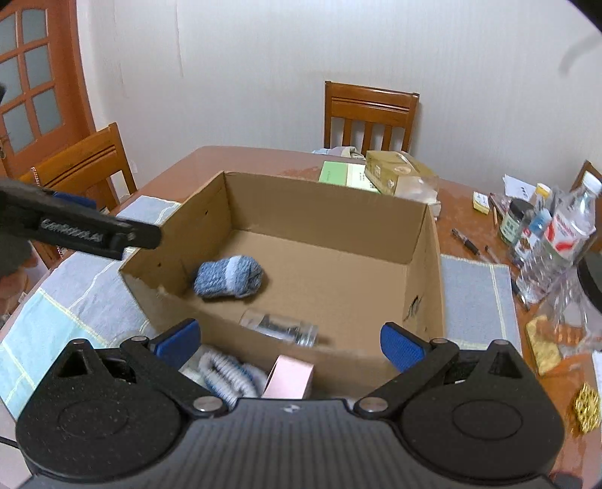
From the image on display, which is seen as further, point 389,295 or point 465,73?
point 465,73

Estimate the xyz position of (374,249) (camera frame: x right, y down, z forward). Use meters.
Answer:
(0.118, -0.012, 0.383)

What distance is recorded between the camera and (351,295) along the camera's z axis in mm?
350

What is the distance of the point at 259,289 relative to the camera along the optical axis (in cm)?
36.0

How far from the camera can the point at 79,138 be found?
57.31 inches

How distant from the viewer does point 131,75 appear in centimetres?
122.0

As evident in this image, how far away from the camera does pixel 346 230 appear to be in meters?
0.380

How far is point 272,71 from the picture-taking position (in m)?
1.051

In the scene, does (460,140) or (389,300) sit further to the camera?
(460,140)

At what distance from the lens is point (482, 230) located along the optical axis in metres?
0.458

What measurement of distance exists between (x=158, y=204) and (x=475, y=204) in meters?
0.676

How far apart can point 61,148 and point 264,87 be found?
1498mm

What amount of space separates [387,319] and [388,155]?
325 millimetres

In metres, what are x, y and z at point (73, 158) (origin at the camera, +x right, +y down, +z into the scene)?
(-0.647, -0.296, 0.606)

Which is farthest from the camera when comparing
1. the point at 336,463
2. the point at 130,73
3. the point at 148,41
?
the point at 130,73

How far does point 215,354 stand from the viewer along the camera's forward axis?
0.725ft

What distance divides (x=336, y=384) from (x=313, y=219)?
0.233 meters

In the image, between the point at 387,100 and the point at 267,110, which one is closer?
the point at 387,100

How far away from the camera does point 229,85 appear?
114.9cm

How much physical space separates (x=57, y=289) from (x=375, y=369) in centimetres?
48.7

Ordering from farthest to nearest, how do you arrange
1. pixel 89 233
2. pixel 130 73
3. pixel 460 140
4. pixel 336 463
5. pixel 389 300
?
pixel 130 73
pixel 460 140
pixel 389 300
pixel 89 233
pixel 336 463

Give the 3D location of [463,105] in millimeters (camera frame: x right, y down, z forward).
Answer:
(706, -626, 862)

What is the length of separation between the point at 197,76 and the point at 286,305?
1.353 metres
